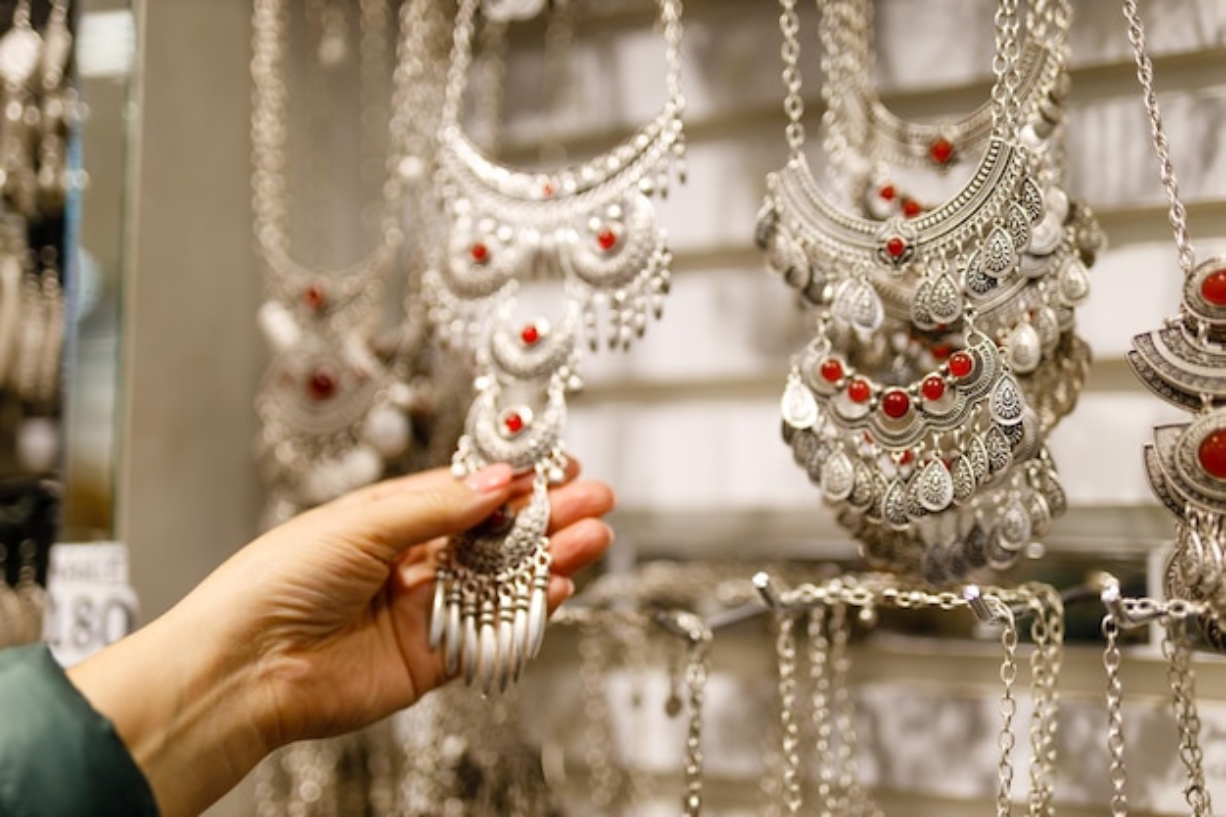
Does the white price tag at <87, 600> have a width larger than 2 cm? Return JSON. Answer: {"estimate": true}
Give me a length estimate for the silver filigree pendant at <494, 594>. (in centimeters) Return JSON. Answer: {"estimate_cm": 7.5}
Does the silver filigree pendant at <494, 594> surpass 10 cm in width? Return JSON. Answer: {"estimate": false}
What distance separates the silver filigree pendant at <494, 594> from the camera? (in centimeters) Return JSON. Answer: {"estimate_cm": 63.3}
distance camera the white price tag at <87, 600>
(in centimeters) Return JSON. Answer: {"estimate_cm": 72.0}
